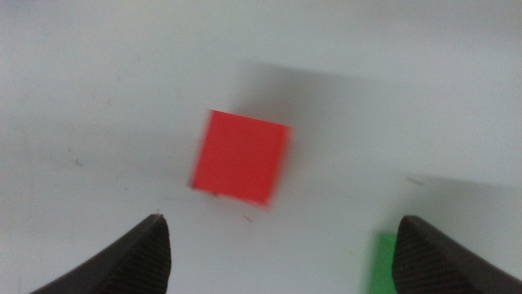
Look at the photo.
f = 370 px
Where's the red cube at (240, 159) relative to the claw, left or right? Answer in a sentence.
Relative to the gripper, the red cube at (240, 159) is on the left.

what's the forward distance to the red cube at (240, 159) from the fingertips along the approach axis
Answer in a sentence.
Moving straight along its axis, the tool tip reaches the level of the red cube at (240, 159) after 0.067m.

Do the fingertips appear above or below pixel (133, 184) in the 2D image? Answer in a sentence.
In the 2D image, the fingertips are below pixel (133, 184).

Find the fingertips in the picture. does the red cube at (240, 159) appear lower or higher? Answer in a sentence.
In the picture, the red cube at (240, 159) appears higher than the fingertips.

